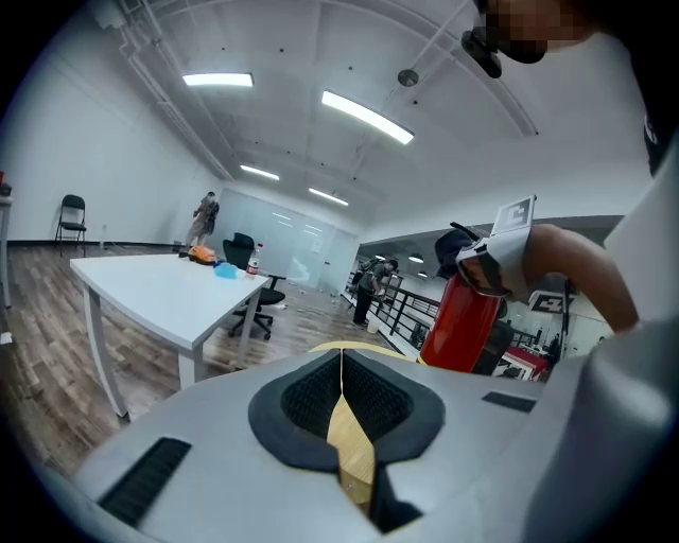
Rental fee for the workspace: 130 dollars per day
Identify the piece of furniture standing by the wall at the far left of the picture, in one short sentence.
It is a black folding chair.
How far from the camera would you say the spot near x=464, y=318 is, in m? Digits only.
0.28
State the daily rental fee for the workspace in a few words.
130 dollars per day
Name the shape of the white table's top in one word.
Rectangular
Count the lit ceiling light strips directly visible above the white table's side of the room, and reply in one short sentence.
There are four lit ceiling light strips.
